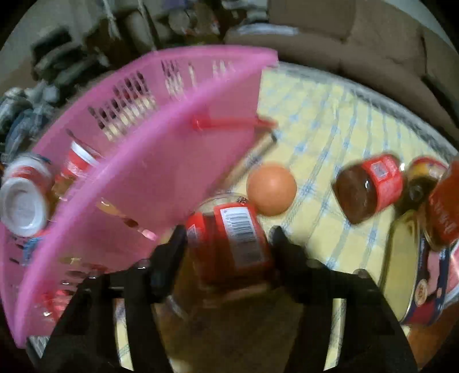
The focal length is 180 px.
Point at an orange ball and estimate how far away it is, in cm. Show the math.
Location: (271, 189)
Edges: (257, 166), (286, 211)
Apparent size = sqrt((286 - 257)^2 + (211 - 166)^2) = 54 px
Actual size: about 3.9 cm
Distance = focal length * actual size / apparent size = 180 * 3.9 / 54 = 13.0 cm
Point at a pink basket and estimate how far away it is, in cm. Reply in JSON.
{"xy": [161, 161], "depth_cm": 9.7}
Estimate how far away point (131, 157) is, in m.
0.073
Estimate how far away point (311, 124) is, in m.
0.188
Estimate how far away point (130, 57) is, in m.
0.555
